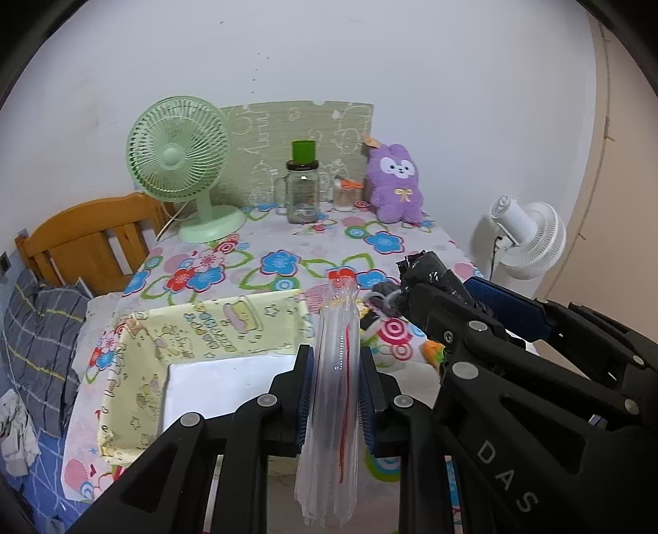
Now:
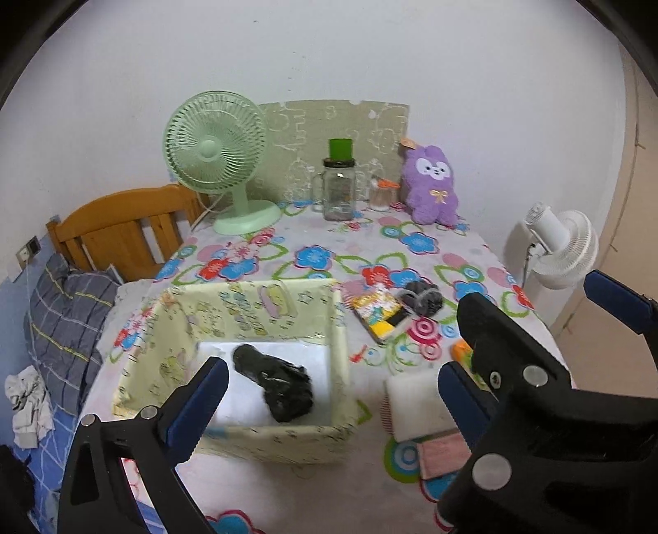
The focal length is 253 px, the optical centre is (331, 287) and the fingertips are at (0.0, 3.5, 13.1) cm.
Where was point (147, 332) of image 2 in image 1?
[118, 364]
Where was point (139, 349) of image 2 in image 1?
[113, 383]
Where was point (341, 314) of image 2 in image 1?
[309, 325]
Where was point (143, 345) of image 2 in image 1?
[117, 378]
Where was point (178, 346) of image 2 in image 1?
[150, 372]
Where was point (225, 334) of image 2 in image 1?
[194, 355]
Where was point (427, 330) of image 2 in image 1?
[397, 331]
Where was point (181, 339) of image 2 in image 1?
[152, 365]
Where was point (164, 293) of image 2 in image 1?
[129, 319]
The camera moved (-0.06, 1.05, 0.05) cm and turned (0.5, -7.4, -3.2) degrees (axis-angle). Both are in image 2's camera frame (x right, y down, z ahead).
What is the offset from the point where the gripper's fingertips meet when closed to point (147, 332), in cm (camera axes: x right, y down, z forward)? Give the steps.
Same point in image 1: (118, 364)
Lens distortion: too large to triangulate
Depth by eye ≈ 19.6 cm
Right of the camera ≈ -18.0 cm
Down from the camera ≈ 4.5 cm
Offset = (right, down, depth) − fingertips = (-18.0, 4.5, 19.6) − (0.0, 3.5, 13.1) = (-18.0, 1.0, 6.5) cm
Would the fingertips close on that exact spot? no
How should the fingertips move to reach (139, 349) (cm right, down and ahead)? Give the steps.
Same point in image 1: (113, 383)
Lens distortion: too large to triangulate
Depth by eye ≈ 18.1 cm
Right of the camera ≈ -18.0 cm
Down from the camera ≈ 5.8 cm
Offset = (right, down, depth) − fingertips = (-18.0, 5.8, 18.1) − (0.0, 3.5, 13.1) = (-18.0, 2.3, 5.0) cm
Would the fingertips close on that exact spot? no
